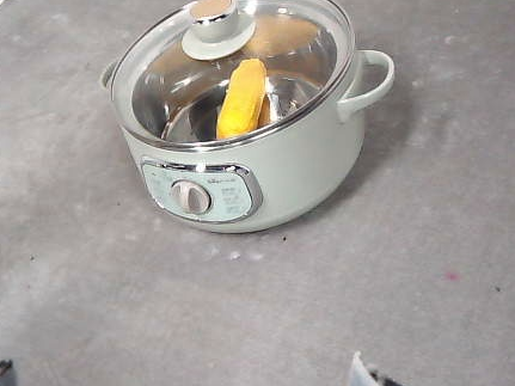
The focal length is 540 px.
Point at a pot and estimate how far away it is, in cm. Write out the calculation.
Location: (316, 166)
Edges: (135, 164), (365, 49)
Span in the image = √((365 - 135)² + (164 - 49)²) = 257 px
True span ≈ 23.7 cm
Distance = focal length × true span / span in the image = 540 × 23.7 / 257 = 49.8 cm
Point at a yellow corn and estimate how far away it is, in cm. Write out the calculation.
Location: (244, 97)
Edges: (225, 96), (263, 104)
Span in the image = √((263 - 225)² + (104 - 96)²) = 39 px
True span ≈ 3.6 cm
Distance = focal length × true span / span in the image = 540 × 3.6 / 39 = 49.8 cm
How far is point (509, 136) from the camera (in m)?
0.542
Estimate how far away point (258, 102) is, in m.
0.514
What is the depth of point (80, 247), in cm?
62.6
